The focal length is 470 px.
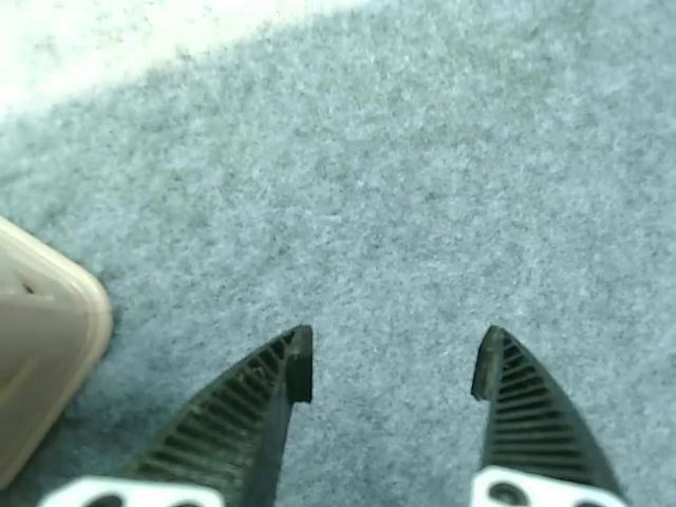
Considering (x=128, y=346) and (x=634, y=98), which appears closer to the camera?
(x=128, y=346)

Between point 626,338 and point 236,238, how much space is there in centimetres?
12.9

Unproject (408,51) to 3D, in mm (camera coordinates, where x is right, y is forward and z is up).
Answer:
(20, 163, 69)

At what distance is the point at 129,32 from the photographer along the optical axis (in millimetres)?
154

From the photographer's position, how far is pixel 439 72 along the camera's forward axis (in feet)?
0.535

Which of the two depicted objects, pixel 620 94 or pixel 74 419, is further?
pixel 620 94

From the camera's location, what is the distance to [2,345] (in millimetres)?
101

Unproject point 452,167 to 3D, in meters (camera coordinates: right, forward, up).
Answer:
(0.034, 0.158, 0.029)

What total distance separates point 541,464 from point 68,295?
0.123 metres

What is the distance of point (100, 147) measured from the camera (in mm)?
147

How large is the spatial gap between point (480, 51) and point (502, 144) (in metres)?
0.034

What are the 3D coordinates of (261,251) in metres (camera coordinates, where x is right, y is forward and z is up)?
(-0.027, 0.147, 0.001)

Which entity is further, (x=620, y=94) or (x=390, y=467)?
(x=620, y=94)

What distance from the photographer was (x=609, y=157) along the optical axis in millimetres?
164

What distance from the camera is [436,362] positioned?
0.146 metres

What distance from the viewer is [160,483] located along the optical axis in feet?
0.255

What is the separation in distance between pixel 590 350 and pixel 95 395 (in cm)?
15.0

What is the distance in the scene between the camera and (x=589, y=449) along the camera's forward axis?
84 millimetres

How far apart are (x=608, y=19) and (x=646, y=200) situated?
0.224ft

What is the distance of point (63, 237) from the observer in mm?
142

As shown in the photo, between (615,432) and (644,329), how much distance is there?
0.114ft
